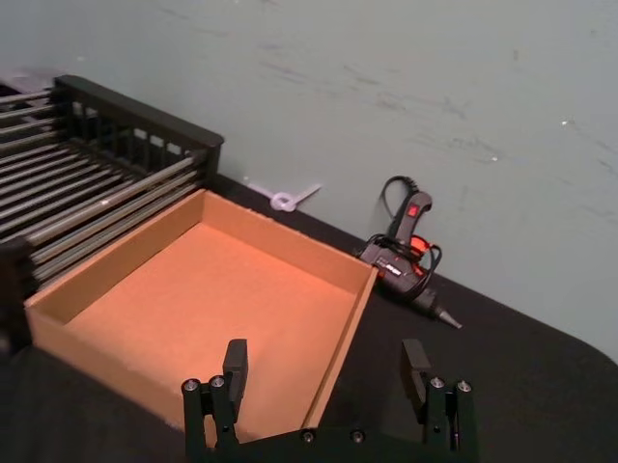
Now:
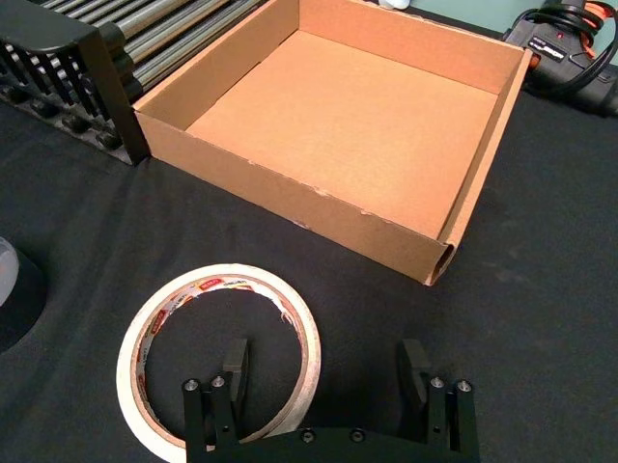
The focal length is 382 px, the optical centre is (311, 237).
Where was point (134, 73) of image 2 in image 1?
[35, 272]
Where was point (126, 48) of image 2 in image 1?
[32, 255]
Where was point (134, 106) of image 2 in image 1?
[25, 303]
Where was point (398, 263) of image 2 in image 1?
out of view
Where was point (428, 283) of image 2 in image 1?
out of view
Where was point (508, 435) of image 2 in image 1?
out of view
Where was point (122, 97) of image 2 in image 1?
[14, 295]
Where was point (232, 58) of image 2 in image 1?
[134, 251]
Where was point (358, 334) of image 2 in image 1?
out of view
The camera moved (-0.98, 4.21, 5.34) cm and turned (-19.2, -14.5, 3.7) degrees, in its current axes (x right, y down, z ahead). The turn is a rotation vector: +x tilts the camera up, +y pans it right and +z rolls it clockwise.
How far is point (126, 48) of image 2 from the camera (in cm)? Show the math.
Match in image 1: (32, 255)
Lens distortion: small
Corrected for the turn = (32, 255) rotated by (19.2, 14.5, -3.7) degrees = (151, 143)
Shift in y = 143 - 48 = 95 px
Pixels from centre = 143 - 237 = -94 px
Depth = (focal length · move down - pixels from centre · move ahead) / shift = (382 · 4.21 - (-94) · 5.34) / 95 = (1608.22 - (-501.96)) / 95 = 2110.18 / 95 = 22.2 cm
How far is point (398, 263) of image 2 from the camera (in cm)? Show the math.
Match in image 1: out of view, so can't triangulate
Estimated depth ≈ 20.4 cm
